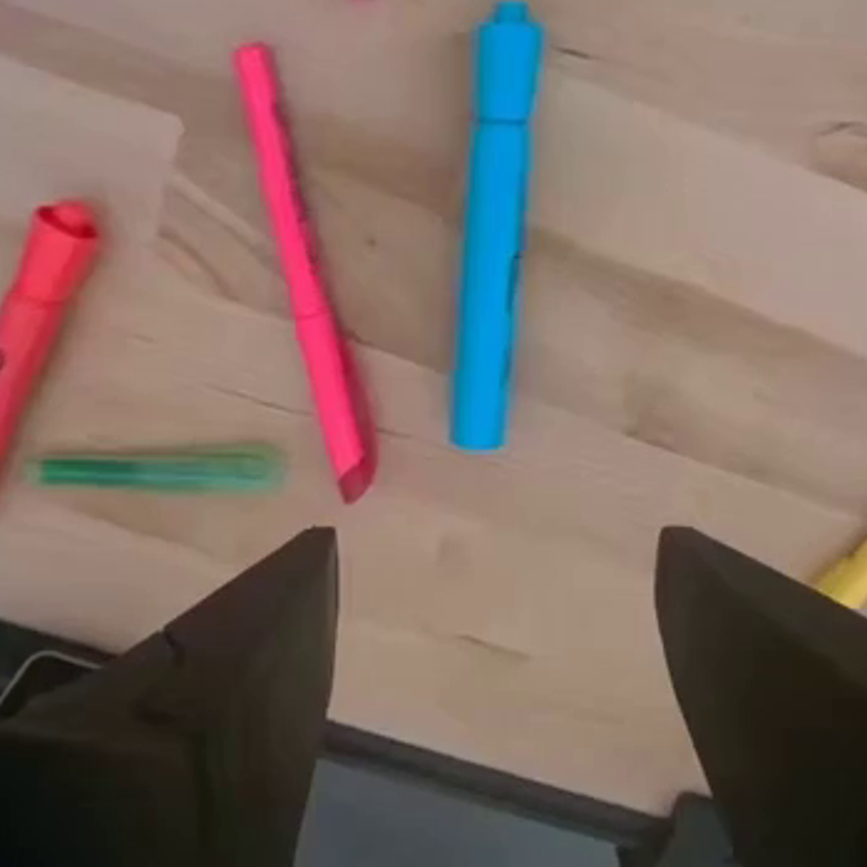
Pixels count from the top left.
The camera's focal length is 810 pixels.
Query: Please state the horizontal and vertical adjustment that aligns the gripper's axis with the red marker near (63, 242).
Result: Left 11.4 centimetres; up 2.5 centimetres.
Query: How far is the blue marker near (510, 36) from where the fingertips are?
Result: 14.8 centimetres.
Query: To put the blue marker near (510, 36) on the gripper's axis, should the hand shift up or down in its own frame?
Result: Up.
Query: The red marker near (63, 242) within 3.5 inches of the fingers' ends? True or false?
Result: False.
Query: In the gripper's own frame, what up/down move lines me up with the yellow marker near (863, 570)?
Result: Down 8.1 centimetres.
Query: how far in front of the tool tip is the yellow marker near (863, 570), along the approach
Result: 13.4 centimetres.
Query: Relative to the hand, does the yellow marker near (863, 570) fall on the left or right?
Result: Right.
